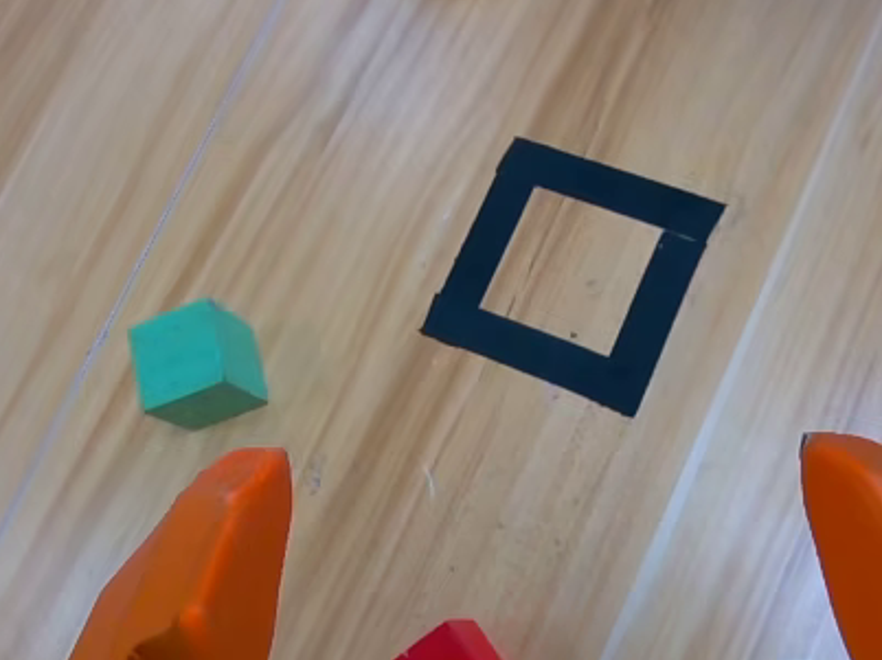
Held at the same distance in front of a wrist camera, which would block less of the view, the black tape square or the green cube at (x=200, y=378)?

the green cube

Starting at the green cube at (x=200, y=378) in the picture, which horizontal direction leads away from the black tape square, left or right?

left

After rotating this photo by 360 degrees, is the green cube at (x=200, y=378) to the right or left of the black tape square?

left

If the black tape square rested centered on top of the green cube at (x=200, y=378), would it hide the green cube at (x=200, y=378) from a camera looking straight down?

yes

